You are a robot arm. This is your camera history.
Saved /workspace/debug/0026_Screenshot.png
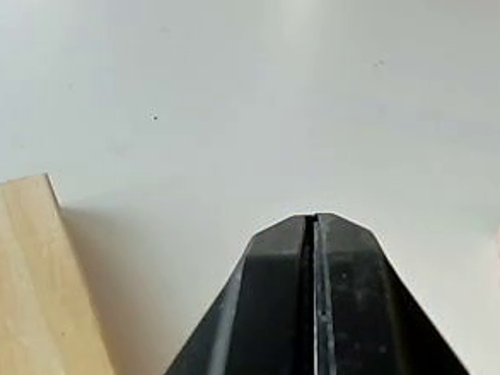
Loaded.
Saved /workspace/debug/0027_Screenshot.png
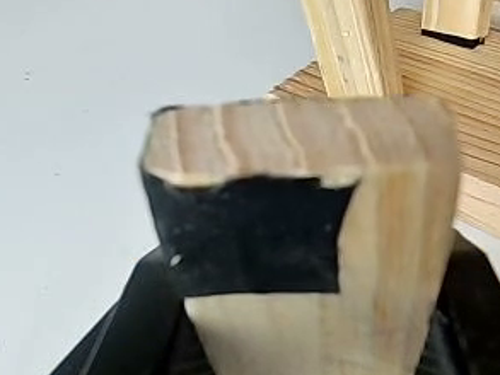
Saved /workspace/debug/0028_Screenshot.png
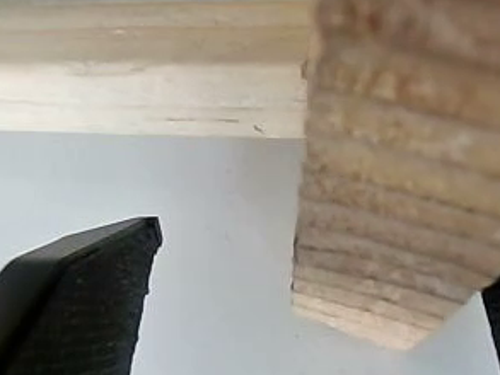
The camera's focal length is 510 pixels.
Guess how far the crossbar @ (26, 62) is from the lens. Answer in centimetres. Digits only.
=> 10.9
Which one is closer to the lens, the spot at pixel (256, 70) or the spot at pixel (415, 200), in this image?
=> spot at pixel (415, 200)
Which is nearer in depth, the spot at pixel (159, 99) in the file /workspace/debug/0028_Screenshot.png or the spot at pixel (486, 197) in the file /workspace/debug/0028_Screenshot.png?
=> spot at pixel (486, 197) in the file /workspace/debug/0028_Screenshot.png
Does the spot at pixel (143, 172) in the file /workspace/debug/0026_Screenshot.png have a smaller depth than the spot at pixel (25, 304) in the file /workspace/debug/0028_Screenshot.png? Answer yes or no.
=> no
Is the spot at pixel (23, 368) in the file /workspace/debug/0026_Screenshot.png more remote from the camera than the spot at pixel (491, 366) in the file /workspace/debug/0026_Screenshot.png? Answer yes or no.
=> no
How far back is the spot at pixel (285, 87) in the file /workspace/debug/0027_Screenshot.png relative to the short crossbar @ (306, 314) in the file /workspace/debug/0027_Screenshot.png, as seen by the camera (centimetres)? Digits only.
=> 19.1
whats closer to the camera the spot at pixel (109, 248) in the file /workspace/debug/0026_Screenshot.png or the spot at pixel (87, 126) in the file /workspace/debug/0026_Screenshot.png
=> spot at pixel (109, 248) in the file /workspace/debug/0026_Screenshot.png
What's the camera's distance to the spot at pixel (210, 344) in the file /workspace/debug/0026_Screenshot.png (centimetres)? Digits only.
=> 6.5
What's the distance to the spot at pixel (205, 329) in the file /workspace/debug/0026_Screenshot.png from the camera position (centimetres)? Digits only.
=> 6.9
